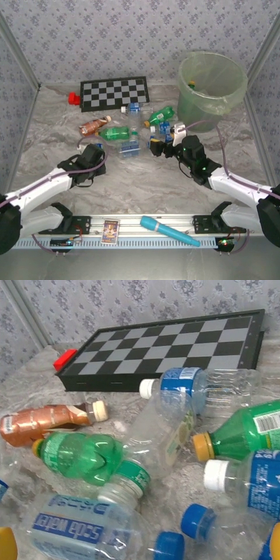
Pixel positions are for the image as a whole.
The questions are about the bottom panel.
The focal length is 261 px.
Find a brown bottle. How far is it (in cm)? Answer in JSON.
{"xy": [40, 420], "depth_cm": 39.0}
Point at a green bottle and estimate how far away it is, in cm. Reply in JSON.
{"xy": [83, 454], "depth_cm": 29.8}
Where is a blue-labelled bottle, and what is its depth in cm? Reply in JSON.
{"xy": [279, 489], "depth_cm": 20.2}
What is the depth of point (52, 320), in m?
0.73
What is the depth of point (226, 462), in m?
0.25
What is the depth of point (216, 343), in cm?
41.0
